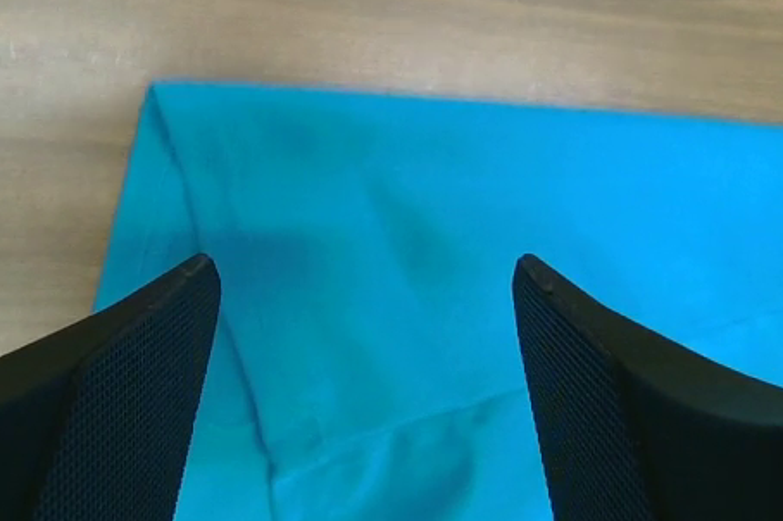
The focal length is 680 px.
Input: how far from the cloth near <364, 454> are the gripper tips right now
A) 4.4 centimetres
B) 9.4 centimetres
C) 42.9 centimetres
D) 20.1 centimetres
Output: B) 9.4 centimetres
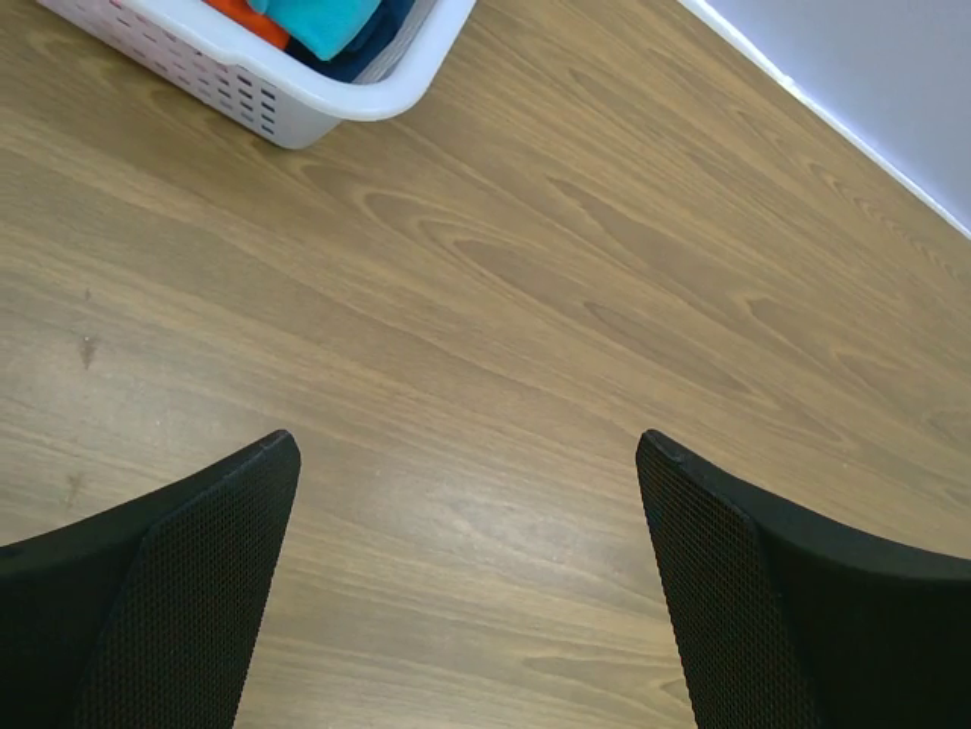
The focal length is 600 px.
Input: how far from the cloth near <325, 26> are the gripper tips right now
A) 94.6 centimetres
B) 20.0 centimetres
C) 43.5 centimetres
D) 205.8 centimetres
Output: B) 20.0 centimetres
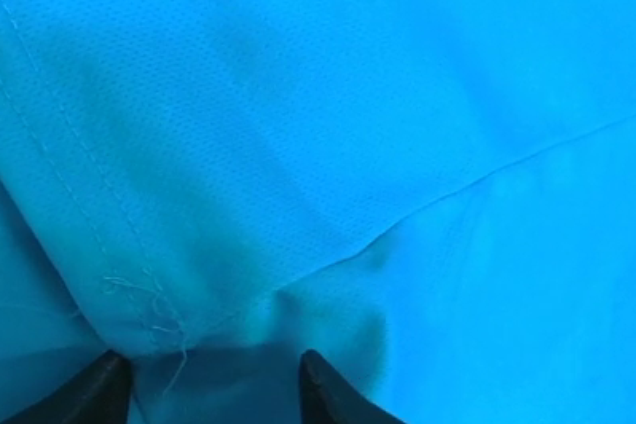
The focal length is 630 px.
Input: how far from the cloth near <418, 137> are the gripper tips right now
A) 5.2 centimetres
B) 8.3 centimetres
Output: B) 8.3 centimetres
